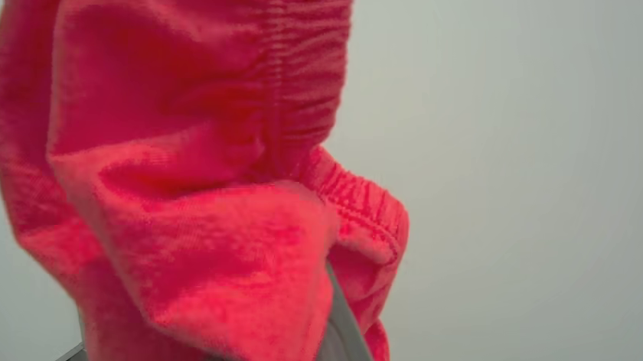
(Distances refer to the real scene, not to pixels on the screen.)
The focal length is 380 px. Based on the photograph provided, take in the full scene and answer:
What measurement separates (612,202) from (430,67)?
0.284 meters

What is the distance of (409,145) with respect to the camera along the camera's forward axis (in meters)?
0.558

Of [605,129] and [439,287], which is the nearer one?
[605,129]

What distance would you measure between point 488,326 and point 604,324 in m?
0.144

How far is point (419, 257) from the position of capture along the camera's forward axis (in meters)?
0.592

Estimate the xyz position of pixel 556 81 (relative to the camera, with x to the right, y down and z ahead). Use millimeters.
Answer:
(281, -118, 488)

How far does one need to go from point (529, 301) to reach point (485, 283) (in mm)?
62

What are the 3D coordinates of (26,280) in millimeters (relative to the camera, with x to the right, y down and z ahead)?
(-489, 165, 554)

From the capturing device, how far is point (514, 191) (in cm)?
53.5

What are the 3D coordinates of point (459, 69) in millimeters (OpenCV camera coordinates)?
(176, -142, 514)

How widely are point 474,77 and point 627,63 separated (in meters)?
0.158

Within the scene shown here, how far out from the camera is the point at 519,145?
52.0 cm

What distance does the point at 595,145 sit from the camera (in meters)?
0.496

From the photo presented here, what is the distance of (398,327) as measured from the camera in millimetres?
629

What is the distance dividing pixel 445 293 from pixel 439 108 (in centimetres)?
27.9

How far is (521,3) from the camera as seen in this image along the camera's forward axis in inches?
18.72

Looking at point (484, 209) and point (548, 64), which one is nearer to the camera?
point (548, 64)

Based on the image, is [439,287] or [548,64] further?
[439,287]

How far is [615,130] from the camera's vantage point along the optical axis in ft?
1.594

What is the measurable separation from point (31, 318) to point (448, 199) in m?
0.714

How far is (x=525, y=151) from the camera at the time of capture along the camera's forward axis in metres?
0.519
